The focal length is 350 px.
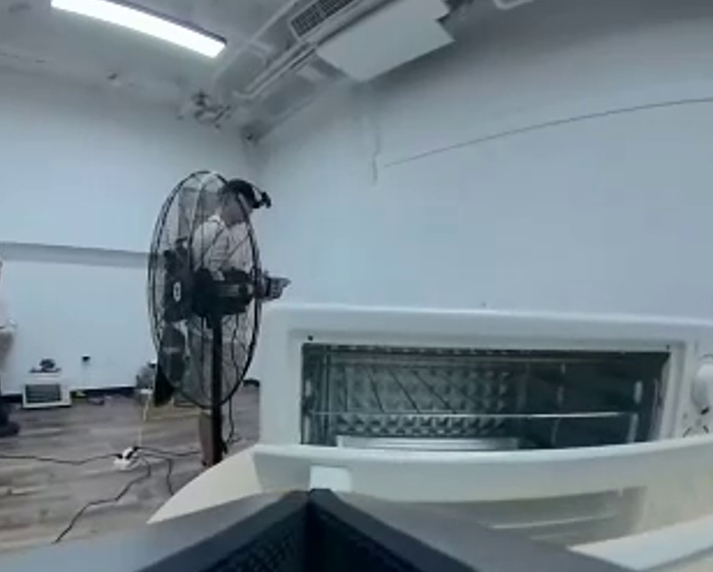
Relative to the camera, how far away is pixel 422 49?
7.536 ft

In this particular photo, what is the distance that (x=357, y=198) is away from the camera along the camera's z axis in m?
3.00

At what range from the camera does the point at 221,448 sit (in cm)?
117.6

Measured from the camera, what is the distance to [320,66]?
2.97 metres

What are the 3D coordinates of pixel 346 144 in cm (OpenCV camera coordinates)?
(-7.9, -129.4, 311.0)

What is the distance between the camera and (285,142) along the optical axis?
370.3cm

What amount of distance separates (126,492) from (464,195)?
8.970ft

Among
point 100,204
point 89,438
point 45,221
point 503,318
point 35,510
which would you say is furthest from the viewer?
point 100,204

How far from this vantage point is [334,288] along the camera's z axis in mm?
3117

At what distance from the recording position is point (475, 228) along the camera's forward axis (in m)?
2.29

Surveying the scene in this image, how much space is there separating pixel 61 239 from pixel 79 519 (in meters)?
2.55

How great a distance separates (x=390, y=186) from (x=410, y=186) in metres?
0.20

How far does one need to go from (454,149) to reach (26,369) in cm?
400.4

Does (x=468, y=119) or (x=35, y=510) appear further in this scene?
(x=468, y=119)

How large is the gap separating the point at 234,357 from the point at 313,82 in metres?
3.05

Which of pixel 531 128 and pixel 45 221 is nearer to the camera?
pixel 531 128

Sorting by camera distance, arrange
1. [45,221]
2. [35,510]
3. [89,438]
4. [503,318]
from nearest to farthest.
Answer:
[503,318]
[35,510]
[89,438]
[45,221]

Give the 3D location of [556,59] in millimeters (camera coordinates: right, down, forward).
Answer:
(1297, -1449, 1922)

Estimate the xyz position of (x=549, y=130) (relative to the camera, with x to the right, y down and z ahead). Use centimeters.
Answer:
(119.4, -95.6, 197.1)

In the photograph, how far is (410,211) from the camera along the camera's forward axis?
2.63 metres

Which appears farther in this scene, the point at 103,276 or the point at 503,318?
the point at 103,276

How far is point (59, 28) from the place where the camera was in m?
1.95

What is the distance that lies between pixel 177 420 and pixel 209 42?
9.705 ft
